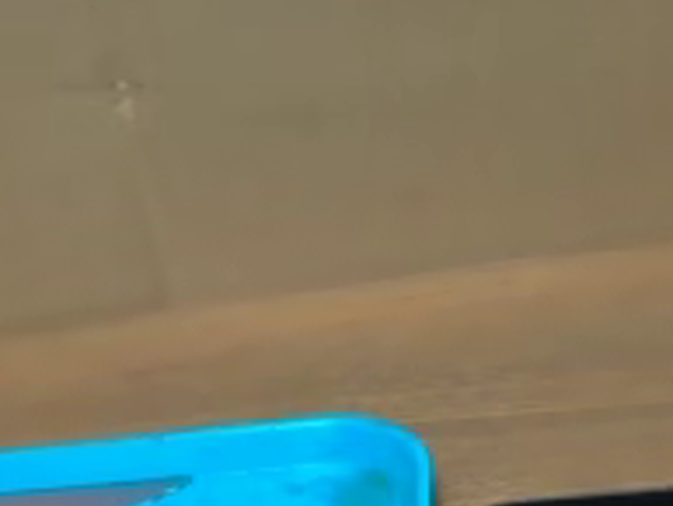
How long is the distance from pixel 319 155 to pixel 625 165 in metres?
0.164

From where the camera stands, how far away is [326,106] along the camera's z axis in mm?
610

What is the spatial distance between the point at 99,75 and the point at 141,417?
193mm

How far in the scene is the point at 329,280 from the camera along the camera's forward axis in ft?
2.117

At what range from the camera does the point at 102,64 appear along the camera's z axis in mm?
612

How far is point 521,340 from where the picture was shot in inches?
21.37

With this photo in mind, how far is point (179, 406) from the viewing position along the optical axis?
0.540 metres

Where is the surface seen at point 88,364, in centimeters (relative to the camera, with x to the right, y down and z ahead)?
(-13.3, 6.0, 60.4)

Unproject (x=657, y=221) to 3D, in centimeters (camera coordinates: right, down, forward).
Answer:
(17.3, -1.6, 61.6)

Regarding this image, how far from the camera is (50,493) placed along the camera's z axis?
48.4 centimetres

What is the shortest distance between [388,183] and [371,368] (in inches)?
4.82

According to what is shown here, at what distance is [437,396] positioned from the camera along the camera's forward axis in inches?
19.98

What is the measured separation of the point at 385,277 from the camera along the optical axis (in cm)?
63.9

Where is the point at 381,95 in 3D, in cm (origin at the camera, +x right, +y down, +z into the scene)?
(2.4, -8.2, 60.5)

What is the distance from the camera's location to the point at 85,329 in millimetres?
645
